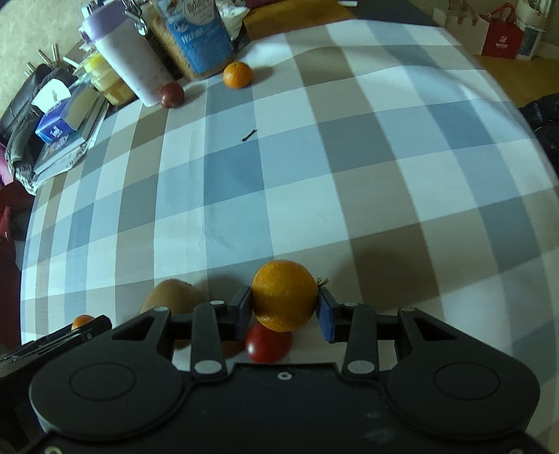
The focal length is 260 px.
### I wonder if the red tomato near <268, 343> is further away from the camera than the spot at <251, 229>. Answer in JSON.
{"answer": false}

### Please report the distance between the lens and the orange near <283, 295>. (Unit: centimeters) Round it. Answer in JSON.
{"answer_cm": 12}

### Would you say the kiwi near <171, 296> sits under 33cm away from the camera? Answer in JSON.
{"answer": true}

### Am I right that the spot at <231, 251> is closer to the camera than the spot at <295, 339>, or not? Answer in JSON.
{"answer": false}

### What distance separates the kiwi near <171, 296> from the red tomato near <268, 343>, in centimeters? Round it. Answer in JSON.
{"answer_cm": 8}

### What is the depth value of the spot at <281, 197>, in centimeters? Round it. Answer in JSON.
{"answer_cm": 24}

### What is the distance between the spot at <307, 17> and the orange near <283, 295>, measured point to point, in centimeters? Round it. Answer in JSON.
{"answer_cm": 43}

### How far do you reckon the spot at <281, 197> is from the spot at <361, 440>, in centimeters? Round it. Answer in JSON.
{"answer_cm": 22}

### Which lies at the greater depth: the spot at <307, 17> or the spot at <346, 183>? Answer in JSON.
{"answer": "spot at <307, 17>"}

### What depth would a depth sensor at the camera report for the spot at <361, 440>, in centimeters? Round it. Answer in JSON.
{"answer_cm": 3}

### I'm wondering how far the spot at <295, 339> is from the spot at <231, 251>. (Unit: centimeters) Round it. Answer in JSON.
{"answer_cm": 10}

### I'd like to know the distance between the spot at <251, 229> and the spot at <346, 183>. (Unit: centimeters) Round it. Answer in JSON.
{"answer_cm": 10}

